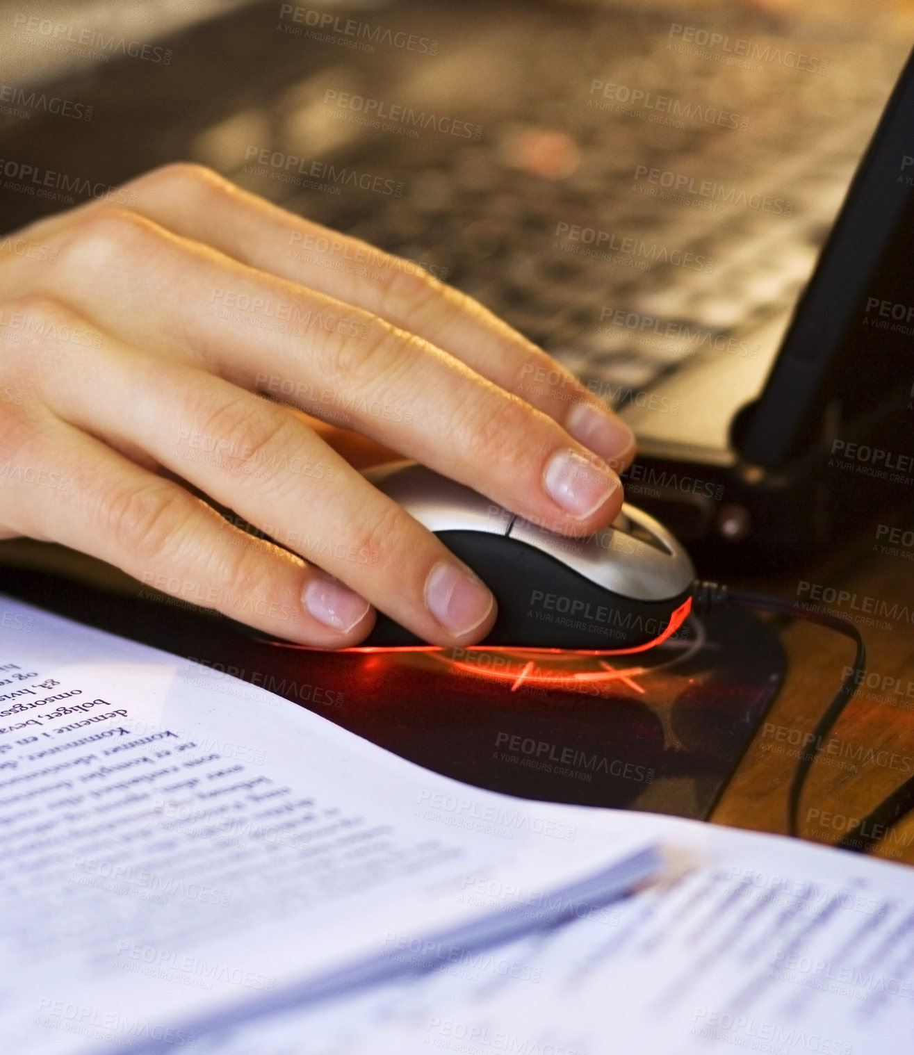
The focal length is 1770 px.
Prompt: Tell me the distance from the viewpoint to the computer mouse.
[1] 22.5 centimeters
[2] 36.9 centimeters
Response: 2

